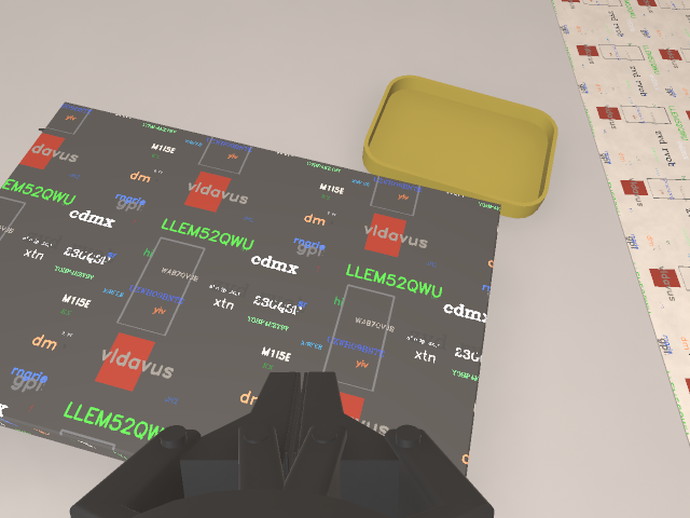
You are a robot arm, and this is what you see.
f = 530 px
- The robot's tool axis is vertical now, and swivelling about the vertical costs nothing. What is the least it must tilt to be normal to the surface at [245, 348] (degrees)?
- 0 deg
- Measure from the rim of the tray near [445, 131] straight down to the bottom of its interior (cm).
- 0.9 cm
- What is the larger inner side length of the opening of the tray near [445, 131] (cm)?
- 9.6 cm
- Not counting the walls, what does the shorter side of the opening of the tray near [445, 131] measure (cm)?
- 6.9 cm
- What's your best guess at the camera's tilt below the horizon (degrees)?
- 60 deg
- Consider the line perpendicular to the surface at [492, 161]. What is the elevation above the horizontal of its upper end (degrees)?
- 90 deg
